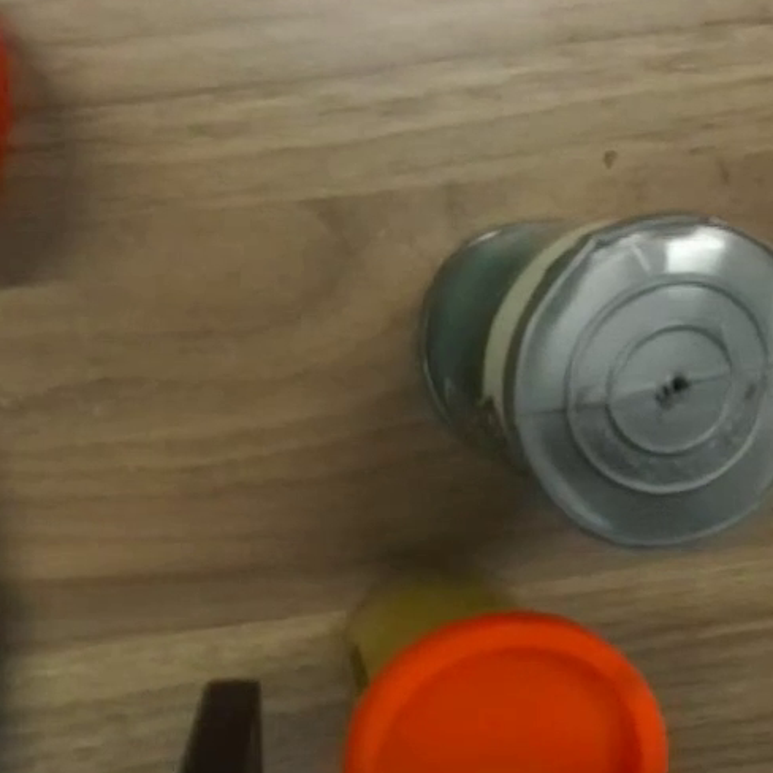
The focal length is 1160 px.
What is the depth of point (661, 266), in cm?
15.1
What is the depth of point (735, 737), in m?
0.247
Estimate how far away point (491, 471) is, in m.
0.223
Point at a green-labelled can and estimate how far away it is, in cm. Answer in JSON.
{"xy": [623, 336], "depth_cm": 15.3}
